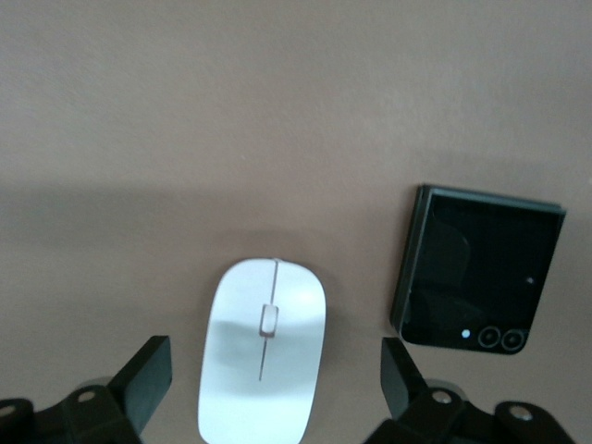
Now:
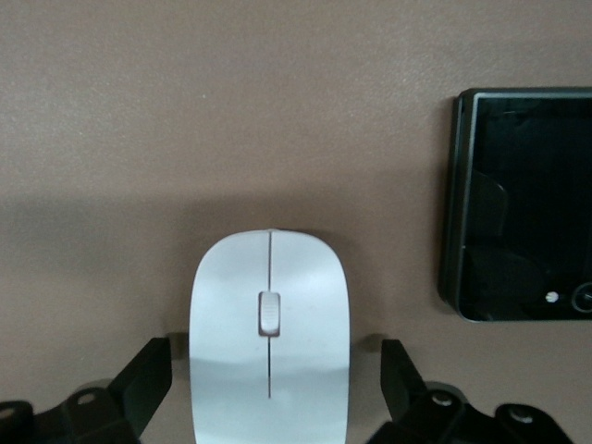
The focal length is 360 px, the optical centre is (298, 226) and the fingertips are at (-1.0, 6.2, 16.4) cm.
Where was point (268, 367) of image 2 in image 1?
[262, 358]
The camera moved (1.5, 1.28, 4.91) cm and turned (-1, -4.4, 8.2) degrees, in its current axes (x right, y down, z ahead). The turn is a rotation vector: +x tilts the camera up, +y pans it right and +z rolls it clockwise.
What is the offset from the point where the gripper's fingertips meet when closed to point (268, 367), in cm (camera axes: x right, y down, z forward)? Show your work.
In image 1: (262, 358)
Lens distortion: small
Without the rotation = (262, 358) rotated by (1, 4.4, -8.2) degrees = (308, 352)
Shift in x = 308 - 268 = 40 px
Pixels from centre = 308 - 298 = 10 px
Depth = (focal length · move right - pixels from centre · move ahead) / shift = (360 · 1.5 - 10 · 4.91) / 40 = (540 - 49.1) / 40 = 490.9 / 40 = 12.3 cm
Right of the camera = (x - centre x) · depth / focal length = (268 - 298) · 12.3 / 360 = -1.0 cm
Down from the camera = (y - centre y) · depth / focal length = (367 - 226) · 12.3 / 360 = 4.8 cm
From the fingertips = (right, down, depth) - fingertips = (-1.0, 4.8, 12.3) - (-1.0, 6.2, 16.4) = (0.0, -1.4, -4.1) cm
Is that point where the fingertips would close? maybe
